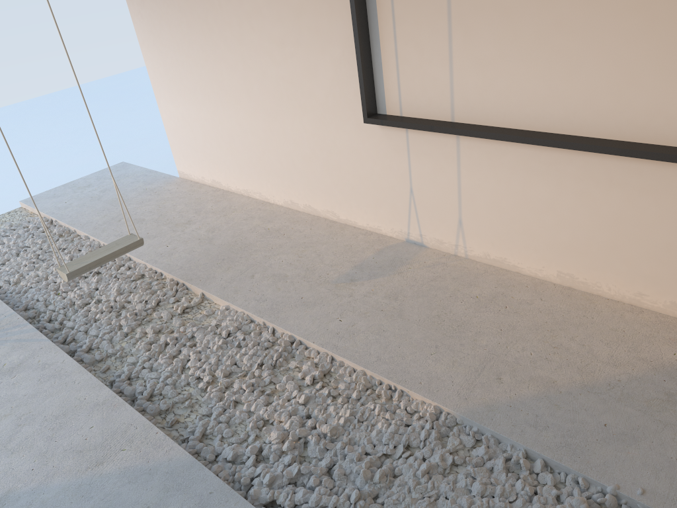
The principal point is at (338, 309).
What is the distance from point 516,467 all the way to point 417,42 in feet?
6.74

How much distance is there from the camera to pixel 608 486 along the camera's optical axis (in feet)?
6.47

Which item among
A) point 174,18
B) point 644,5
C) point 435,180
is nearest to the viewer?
point 644,5

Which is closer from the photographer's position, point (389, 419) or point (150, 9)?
point (389, 419)

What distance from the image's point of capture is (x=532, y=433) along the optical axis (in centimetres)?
221

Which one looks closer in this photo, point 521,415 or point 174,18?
point 521,415

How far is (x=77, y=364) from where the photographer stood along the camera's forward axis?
2914 millimetres

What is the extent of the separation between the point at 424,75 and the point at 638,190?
1173mm

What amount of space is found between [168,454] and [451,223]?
6.46 ft

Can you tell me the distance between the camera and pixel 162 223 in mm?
4433

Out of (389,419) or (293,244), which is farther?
(293,244)

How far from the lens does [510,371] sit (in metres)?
2.52

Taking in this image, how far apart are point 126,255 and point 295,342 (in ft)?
5.91

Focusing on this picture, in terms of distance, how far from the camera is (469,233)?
10.7 ft

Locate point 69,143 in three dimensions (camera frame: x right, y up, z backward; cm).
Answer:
(-448, 276, -971)

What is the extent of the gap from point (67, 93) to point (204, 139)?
36.0 feet

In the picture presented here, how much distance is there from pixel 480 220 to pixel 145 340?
1.95 metres

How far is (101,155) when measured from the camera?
29.0 feet

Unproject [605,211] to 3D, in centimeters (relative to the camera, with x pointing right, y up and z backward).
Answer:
(121, 44, -265)

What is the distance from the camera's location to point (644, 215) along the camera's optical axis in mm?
2538

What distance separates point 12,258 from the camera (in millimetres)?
4375

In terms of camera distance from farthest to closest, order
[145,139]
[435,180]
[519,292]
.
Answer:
[145,139], [435,180], [519,292]

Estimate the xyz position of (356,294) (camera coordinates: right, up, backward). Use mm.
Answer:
(96, 84, -3212)
